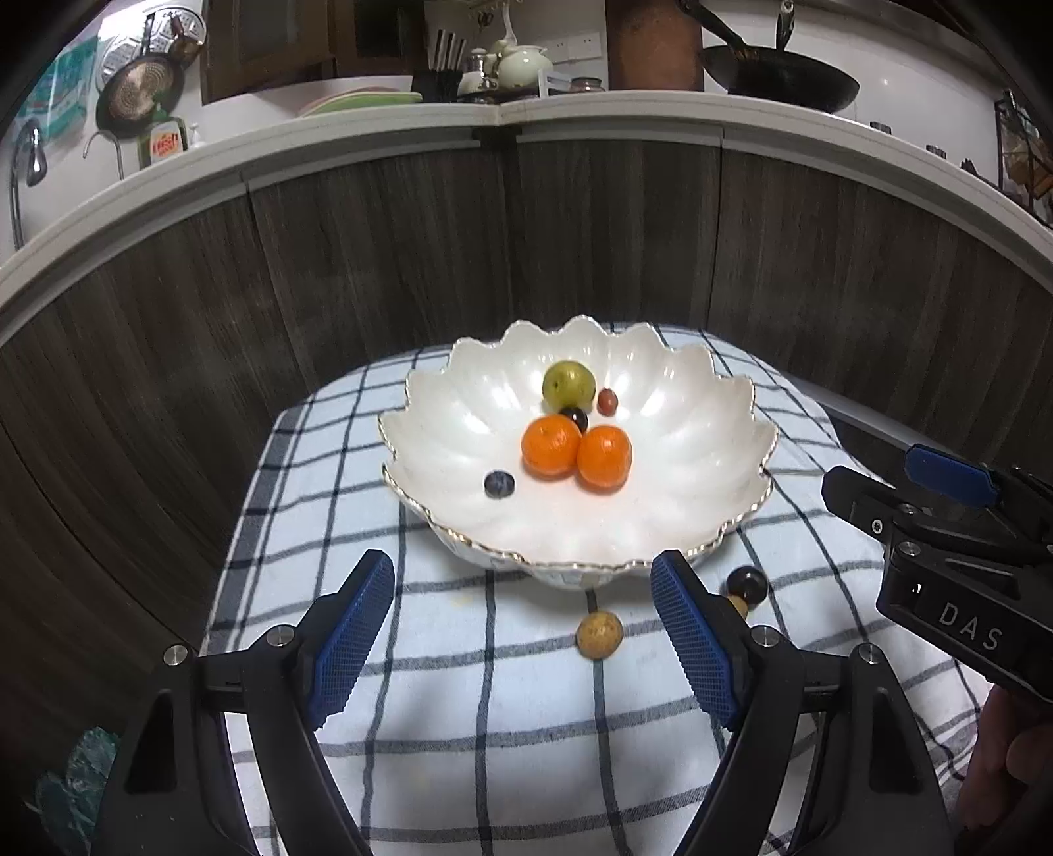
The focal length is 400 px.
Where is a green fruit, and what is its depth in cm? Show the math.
Pixel: (568, 384)
Edge pixels: (542, 388), (595, 383)
Size in the image = sqrt((595 - 542)^2 + (388 - 383)^2) = 53 px
Actual size: about 4.6 cm
Depth = focal length * actual size / size in the image = 400 * 4.6 / 53 = 34.7 cm
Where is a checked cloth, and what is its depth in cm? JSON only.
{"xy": [477, 735], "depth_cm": 17.1}
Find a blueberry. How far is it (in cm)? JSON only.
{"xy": [499, 482], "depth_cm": 29.1}
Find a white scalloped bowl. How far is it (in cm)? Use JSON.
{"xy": [699, 447], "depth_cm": 31.0}
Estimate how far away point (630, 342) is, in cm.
37.4
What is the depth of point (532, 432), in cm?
29.9
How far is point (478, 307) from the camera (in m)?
0.710
